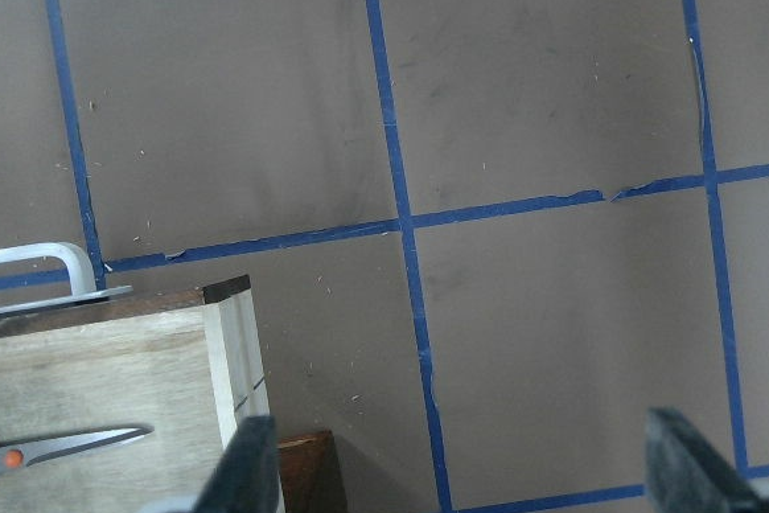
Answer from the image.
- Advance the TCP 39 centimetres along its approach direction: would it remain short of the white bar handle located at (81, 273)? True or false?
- false
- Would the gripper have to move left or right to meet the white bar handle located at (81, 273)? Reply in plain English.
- In the photo, the white bar handle located at (81, 273) is found to the left of the gripper.
